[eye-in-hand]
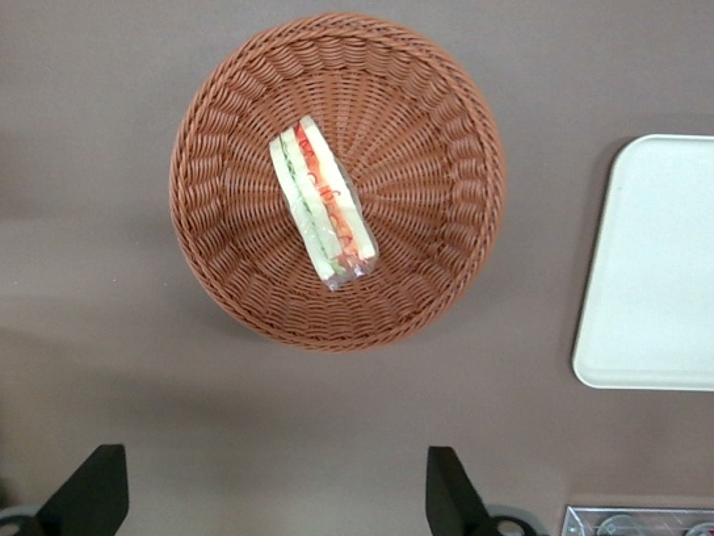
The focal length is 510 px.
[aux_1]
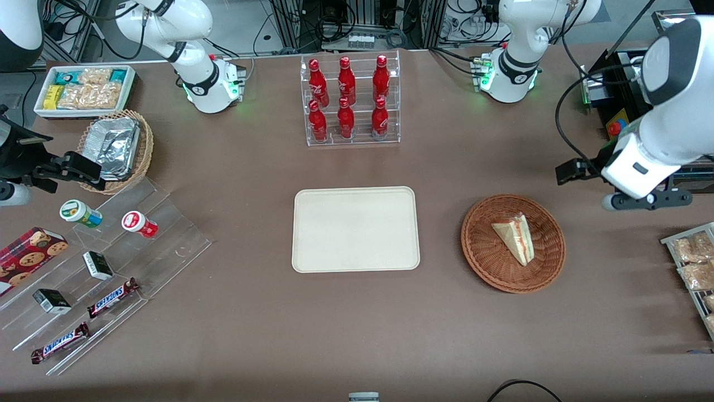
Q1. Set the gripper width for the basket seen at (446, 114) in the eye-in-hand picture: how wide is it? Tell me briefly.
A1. Somewhere near 28.9 centimetres.

